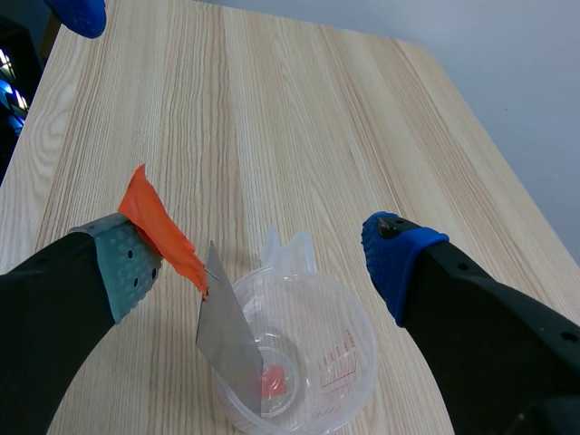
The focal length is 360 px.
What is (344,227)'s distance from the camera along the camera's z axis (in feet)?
1.190

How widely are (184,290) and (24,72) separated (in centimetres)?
90.5

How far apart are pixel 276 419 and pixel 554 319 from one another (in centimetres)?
22.9

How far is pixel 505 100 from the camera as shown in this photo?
26.14 inches

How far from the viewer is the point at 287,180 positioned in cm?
38.0

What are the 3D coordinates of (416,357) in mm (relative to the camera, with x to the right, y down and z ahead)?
(103, 122, 302)

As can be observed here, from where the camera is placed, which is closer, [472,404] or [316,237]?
[472,404]

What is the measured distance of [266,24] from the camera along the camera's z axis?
22.00 inches

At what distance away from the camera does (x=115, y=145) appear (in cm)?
34.6

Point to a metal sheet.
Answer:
(227,336)

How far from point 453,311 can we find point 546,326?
0.87 inches

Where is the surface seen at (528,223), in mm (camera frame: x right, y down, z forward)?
(295, 10, 445)

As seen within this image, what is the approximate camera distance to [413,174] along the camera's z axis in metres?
0.439

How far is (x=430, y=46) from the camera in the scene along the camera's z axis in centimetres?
65.6

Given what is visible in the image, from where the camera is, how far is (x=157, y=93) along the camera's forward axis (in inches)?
15.88

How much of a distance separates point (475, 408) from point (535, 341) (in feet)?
0.086

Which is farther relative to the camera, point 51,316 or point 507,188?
point 507,188
